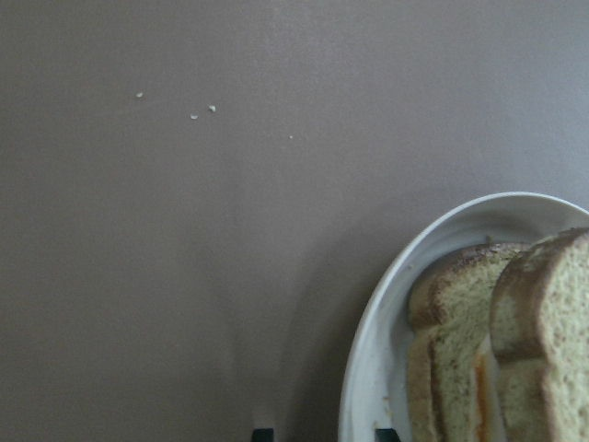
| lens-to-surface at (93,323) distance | 14.7 centimeters |
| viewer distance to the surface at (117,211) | 15.7 centimeters |
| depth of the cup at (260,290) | Not in the image |
